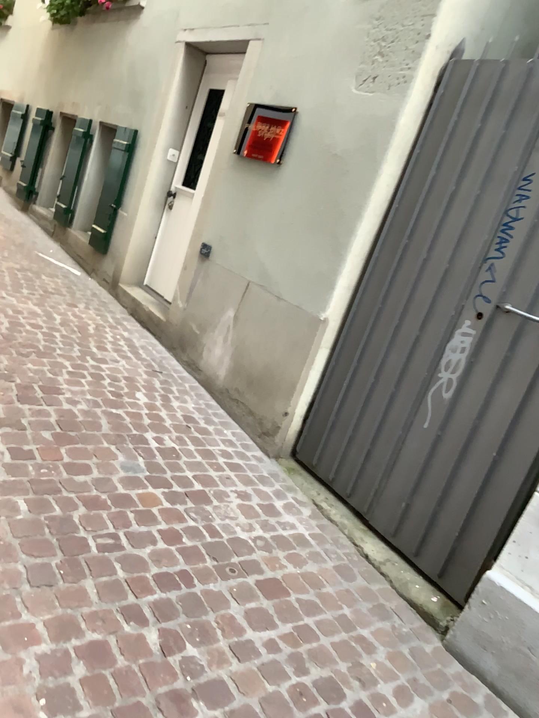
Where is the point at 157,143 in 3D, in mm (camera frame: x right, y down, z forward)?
(-868, -1623, 4668)

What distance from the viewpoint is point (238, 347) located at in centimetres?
343

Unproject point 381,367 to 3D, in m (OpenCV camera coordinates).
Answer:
(0.52, 0.07, 2.73)

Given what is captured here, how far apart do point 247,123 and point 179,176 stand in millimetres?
1219

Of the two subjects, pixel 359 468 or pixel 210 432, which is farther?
pixel 210 432

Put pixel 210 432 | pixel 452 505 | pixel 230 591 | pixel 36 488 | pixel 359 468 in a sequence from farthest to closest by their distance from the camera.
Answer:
pixel 210 432, pixel 359 468, pixel 452 505, pixel 36 488, pixel 230 591

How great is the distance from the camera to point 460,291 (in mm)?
2471

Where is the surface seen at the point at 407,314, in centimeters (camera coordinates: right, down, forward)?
(62, -17, 267)

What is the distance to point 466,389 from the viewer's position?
2.36 m

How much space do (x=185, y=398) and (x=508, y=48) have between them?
2.43 m

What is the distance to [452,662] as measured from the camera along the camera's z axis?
2041 millimetres

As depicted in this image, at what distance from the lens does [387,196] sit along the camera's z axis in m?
2.82

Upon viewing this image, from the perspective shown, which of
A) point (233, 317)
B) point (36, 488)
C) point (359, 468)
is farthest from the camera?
point (233, 317)

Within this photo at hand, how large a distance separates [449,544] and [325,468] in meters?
0.76

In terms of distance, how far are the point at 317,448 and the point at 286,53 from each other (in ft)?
7.34

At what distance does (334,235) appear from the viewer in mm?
2900

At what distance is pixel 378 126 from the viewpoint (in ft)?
9.04

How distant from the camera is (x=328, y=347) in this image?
2980 mm

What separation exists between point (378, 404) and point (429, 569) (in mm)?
726

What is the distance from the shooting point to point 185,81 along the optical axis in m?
4.57

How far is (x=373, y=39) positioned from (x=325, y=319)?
1.36 meters

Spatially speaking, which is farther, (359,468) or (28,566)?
(359,468)
